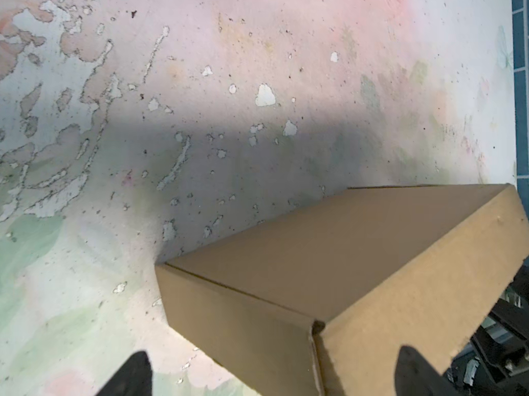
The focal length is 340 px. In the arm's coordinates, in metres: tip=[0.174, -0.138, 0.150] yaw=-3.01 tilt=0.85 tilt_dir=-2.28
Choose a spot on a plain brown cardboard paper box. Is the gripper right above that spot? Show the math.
Plain brown cardboard paper box: pixel (381, 269)
Where the gripper would land: (108, 269)
Offset right in the image ≈ 0.071 m
Offset up in the image ≈ 0.012 m
Image right, in the arm's axes = (cos(yaw), sin(yaw)) = (cos(-3.01), sin(-3.01)) = (-0.991, -0.131)
Image up, in the arm's axes = (-sin(yaw), cos(yaw)) = (0.131, -0.991)
Move = offset right × image right + offset up × image up = 0.071 × (-0.991, -0.131) + 0.012 × (0.131, -0.991) = (-0.069, -0.021) m
New position = tip + move = (0.174, -0.138) + (-0.069, -0.021) = (0.105, -0.159) m
Length of the move = √((-0.069)² + (-0.021)²) = 0.072 m
Lined up (within 0.02 m)? 0.072 ≥ 0.02, so no
